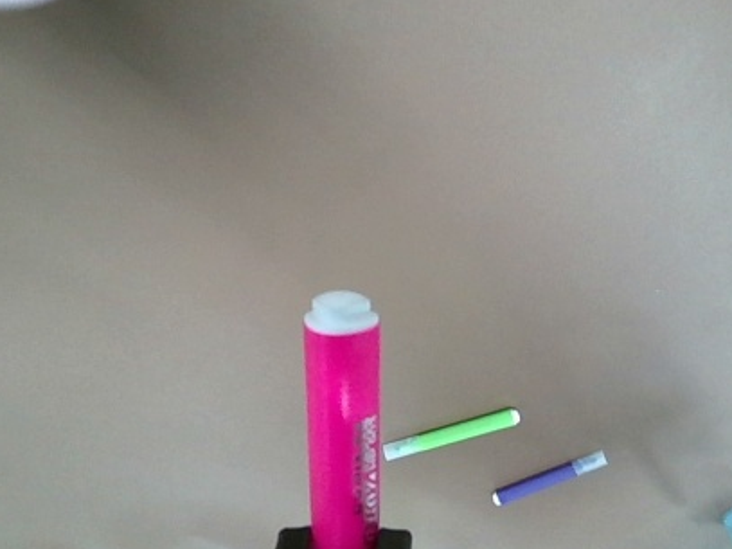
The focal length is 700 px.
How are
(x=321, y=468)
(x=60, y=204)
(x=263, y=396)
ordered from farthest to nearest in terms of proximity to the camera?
(x=263, y=396)
(x=60, y=204)
(x=321, y=468)

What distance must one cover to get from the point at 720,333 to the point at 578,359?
5.39 inches

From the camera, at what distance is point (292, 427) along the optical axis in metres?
0.614

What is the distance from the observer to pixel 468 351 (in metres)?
0.576

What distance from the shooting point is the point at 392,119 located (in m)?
0.403

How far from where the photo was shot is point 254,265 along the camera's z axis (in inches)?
18.41

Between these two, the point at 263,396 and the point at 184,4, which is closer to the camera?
the point at 184,4

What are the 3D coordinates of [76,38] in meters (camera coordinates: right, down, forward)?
(-0.139, -0.113, 0.342)

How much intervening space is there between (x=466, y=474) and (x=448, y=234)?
0.360m

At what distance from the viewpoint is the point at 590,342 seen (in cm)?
59.6

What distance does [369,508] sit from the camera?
147mm

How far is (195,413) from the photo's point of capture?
1.888 feet

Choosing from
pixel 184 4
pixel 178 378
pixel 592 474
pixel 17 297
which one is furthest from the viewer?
pixel 592 474

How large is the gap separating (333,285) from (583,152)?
18.9 centimetres

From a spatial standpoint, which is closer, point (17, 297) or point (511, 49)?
point (511, 49)

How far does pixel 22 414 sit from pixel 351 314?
0.493m

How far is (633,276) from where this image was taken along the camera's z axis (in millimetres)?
540

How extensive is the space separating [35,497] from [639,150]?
0.583 meters

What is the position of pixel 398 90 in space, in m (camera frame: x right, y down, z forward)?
(0.018, -0.101, 0.390)

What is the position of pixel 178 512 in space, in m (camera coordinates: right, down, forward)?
(-0.187, 0.238, 0.693)

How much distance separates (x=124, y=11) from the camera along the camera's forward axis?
1.107 feet

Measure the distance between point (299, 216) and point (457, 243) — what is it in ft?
0.373

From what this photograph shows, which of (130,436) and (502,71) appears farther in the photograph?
(130,436)
